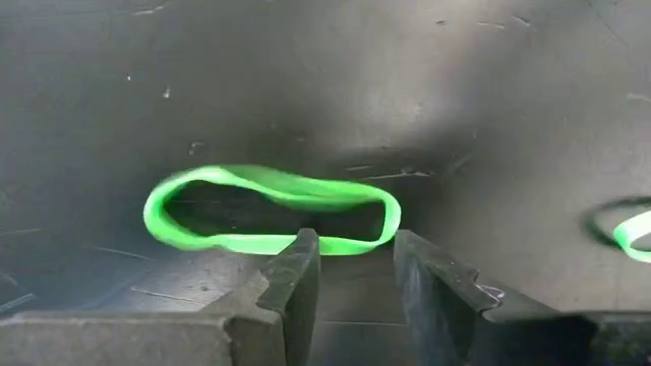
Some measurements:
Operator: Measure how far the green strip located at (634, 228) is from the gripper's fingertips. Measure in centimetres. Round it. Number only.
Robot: 11
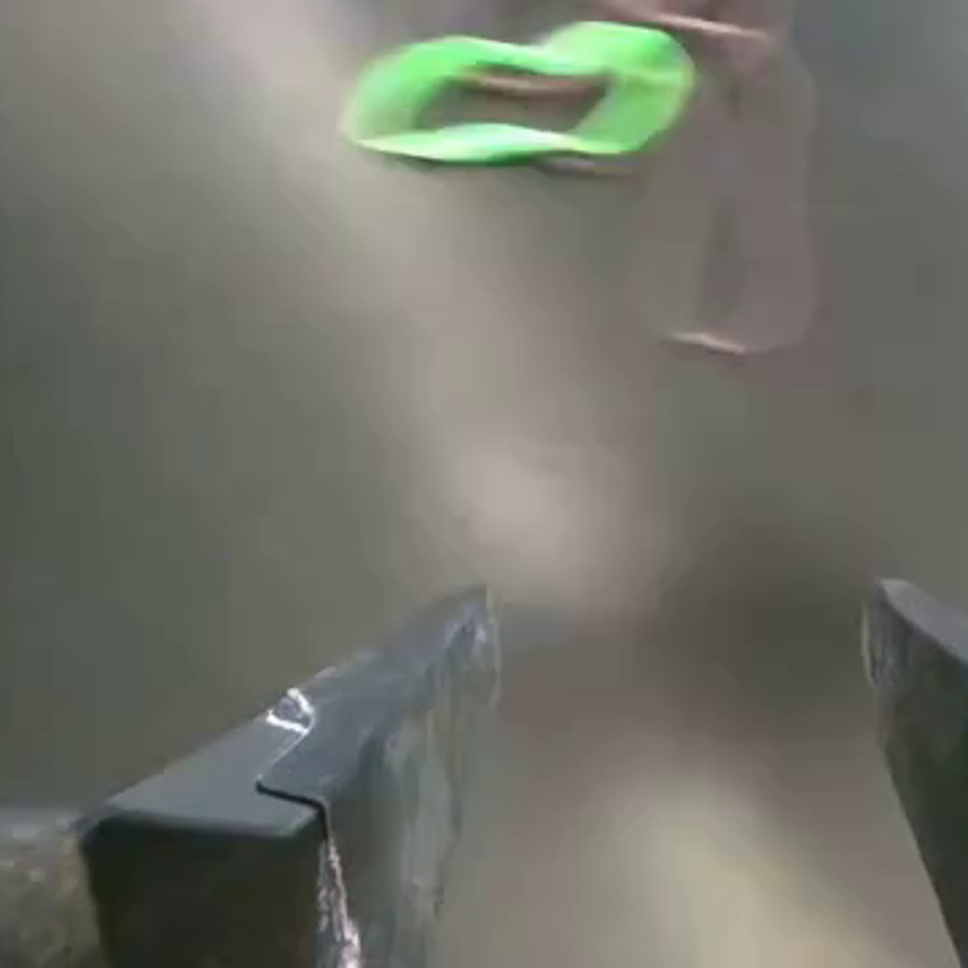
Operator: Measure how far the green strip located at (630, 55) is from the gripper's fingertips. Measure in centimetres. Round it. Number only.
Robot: 17
